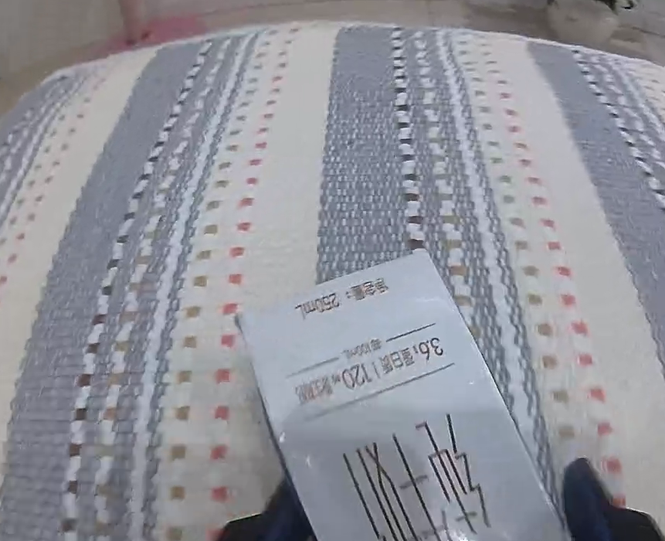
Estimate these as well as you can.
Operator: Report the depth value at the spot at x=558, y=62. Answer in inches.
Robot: 10.4in, roughly.
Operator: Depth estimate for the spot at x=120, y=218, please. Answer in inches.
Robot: Approximately 7.8in.
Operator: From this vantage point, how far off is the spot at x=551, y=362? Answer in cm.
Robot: Roughly 14.4cm from the viewpoint.
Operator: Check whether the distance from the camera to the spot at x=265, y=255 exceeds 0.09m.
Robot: yes
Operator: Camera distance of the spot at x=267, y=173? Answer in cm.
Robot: Somewhere near 20.5cm.
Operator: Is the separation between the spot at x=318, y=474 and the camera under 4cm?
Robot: no
